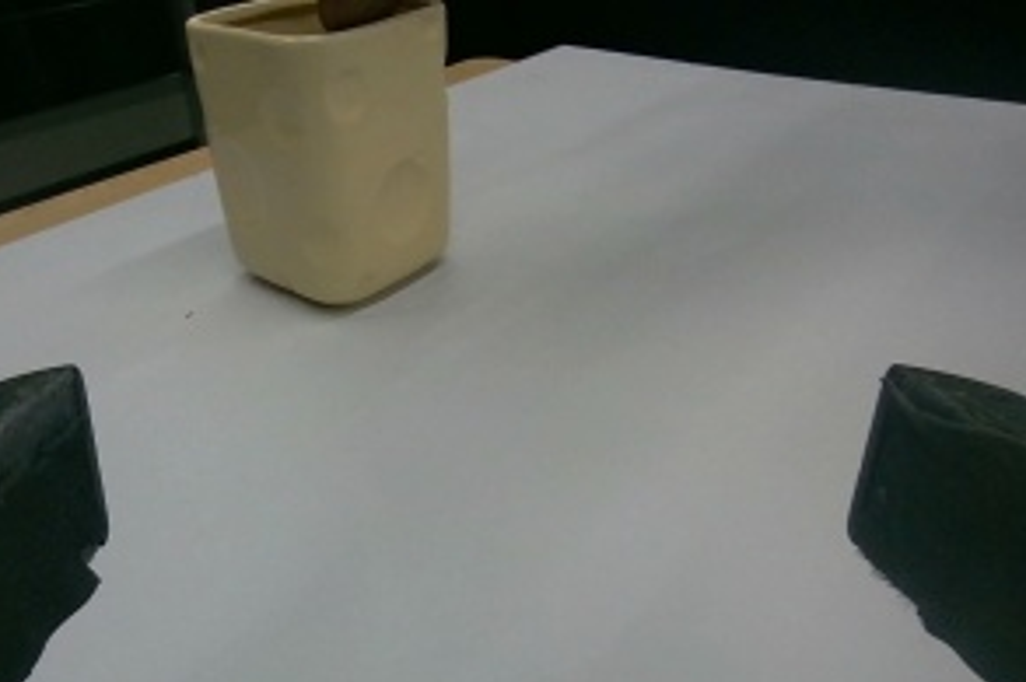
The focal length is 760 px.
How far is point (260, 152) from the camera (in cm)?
29.5
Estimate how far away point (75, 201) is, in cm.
48.9
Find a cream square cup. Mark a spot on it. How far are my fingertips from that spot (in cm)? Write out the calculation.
Where the fingertips would meet: at (457, 387), depth: about 10.8 cm
Cream square cup: at (323, 99), depth: about 27.0 cm
Ahead = object depth - fingertip depth = 27.0 - 10.8 = 16.2 cm
Right of the fingertips: about -4.0 cm
Down from the fingertips: about -11.0 cm
Distance = sqrt(ahead^2 + right^2 + down^2) = sqrt(16.2^2 + (-4.0)^2 + (-11.0)^2) = 20.0 cm
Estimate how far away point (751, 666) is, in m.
0.19
